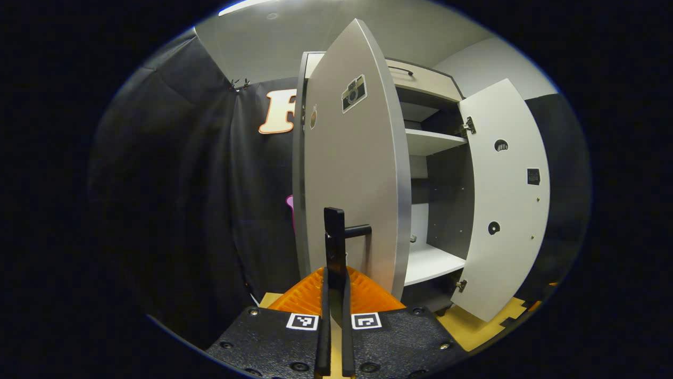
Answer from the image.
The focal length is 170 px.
Depth to pixel (349, 290), please. In centimetres, please. ~9.0 centimeters
I'd like the distance from the camera to pixel (309, 89). In centimetres, please. ~30.8 centimeters
What's the depth of pixel (357, 76) in this frame (centimetres)? ~13.9 centimeters
Which one is less deep in the scene, pixel (253, 213) or pixel (470, 264)? pixel (470, 264)
